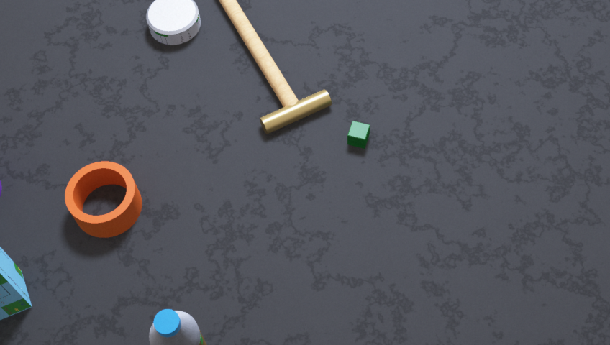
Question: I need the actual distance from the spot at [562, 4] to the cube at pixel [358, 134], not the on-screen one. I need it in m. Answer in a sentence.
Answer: It's about 0.43 meters.

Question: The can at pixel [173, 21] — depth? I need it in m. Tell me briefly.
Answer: Approximately 1.33 meters.

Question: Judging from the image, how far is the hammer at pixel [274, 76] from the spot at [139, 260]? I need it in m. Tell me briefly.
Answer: Straight line: 0.35 meters.

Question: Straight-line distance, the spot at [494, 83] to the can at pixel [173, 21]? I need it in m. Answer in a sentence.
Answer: That's roughly 0.52 meters.

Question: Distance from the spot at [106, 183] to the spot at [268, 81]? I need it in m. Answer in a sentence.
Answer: It's about 0.29 meters.

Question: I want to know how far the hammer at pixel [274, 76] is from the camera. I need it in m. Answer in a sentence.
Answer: The camera is 1.28 meters from the hammer at pixel [274, 76].

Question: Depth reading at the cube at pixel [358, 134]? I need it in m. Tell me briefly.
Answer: Around 1.22 meters.

